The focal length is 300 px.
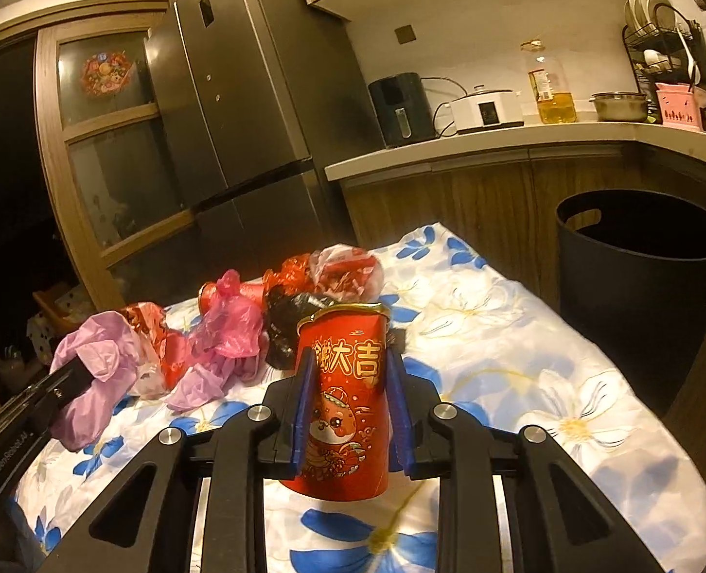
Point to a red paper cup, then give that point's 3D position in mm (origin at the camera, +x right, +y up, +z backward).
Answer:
[346, 403], at (-2, -42, -104)

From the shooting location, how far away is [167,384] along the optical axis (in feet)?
0.941

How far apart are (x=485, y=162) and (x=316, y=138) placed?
0.547 m

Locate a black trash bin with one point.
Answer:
(644, 276)

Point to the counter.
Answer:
(521, 141)

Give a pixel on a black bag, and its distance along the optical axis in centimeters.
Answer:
(288, 320), 25.4 centimeters

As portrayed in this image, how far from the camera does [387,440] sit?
0.108 meters

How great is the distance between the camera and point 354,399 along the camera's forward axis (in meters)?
0.104

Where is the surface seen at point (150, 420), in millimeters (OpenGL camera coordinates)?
(-213, -143, -241)

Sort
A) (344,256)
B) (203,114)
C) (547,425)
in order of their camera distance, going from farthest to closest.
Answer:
1. (203,114)
2. (344,256)
3. (547,425)

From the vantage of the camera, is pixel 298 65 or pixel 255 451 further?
pixel 298 65

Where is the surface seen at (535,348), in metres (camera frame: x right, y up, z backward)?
(0.145, -0.050, -0.204)

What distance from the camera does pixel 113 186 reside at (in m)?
0.959

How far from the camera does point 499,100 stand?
0.786 m

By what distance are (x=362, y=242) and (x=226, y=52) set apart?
85.7 cm

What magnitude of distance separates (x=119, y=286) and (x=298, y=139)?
94.9 centimetres

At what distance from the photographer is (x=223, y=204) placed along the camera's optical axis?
1.093 metres

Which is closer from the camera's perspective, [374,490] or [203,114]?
[374,490]

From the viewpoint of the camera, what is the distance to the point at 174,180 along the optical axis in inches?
49.17

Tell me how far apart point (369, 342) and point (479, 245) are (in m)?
0.846

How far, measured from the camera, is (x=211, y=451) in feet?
0.212

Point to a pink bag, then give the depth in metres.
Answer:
[230, 320], 0.280 metres

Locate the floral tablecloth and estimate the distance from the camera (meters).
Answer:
(497, 334), 0.238 meters
